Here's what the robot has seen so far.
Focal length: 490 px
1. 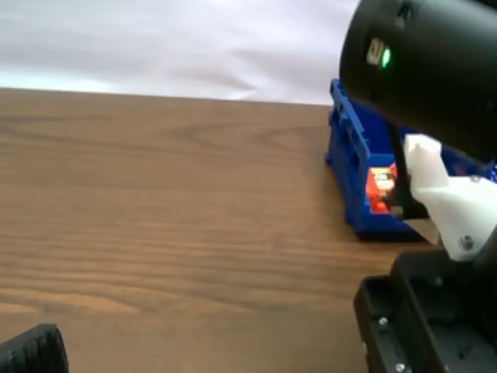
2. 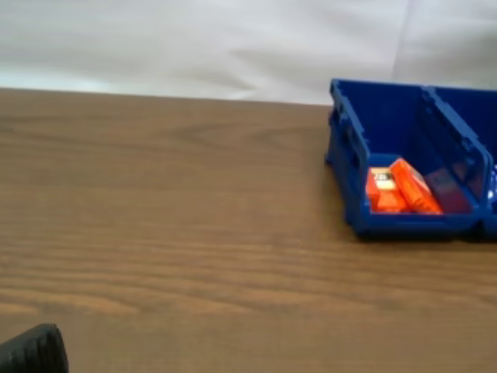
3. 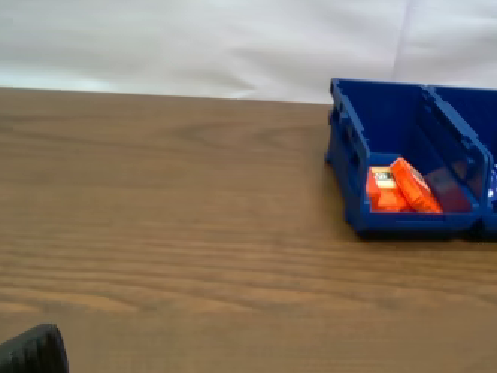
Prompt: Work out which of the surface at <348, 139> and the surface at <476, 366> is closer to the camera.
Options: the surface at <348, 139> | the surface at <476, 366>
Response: the surface at <476, 366>

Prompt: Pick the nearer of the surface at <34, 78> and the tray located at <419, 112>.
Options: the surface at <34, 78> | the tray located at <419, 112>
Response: the tray located at <419, 112>

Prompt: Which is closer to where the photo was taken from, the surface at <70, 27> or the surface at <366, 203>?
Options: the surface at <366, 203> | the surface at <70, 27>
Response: the surface at <366, 203>

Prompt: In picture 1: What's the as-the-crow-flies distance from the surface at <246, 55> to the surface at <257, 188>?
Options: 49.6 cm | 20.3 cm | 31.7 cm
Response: 20.3 cm

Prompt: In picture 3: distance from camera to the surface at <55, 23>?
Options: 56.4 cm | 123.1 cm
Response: 56.4 cm

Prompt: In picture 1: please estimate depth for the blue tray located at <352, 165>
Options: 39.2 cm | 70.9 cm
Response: 39.2 cm

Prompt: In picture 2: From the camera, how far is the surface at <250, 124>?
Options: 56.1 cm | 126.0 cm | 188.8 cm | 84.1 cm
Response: 56.1 cm

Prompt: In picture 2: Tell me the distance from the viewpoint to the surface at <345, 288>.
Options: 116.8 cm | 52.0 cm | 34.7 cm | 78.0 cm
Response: 34.7 cm

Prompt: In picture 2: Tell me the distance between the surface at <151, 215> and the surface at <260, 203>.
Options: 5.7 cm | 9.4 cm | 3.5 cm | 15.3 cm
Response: 9.4 cm

